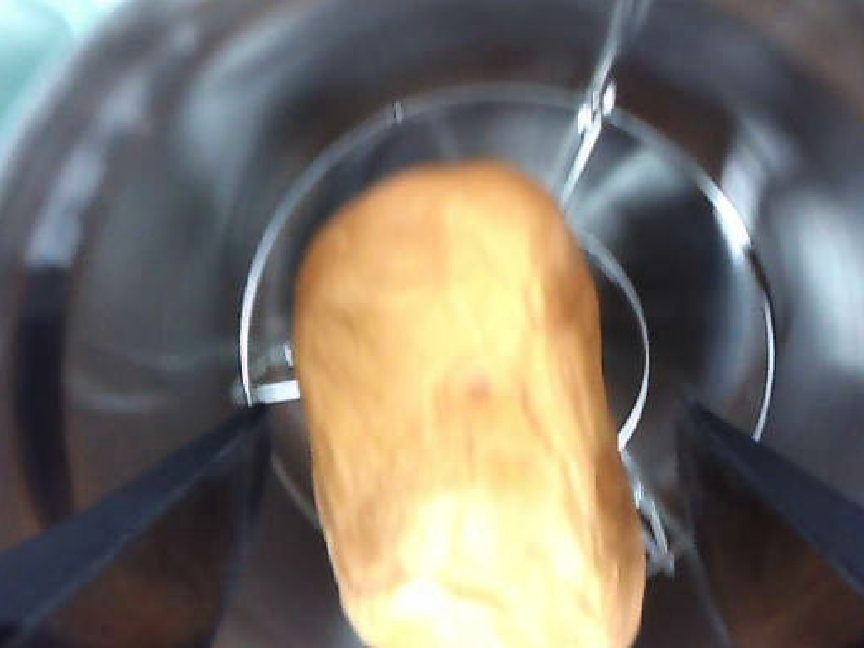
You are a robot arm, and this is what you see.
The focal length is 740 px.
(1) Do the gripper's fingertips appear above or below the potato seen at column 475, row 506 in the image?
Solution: above
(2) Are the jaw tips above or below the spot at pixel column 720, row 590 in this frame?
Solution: above
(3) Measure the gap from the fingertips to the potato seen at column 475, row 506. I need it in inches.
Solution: 0.9 in
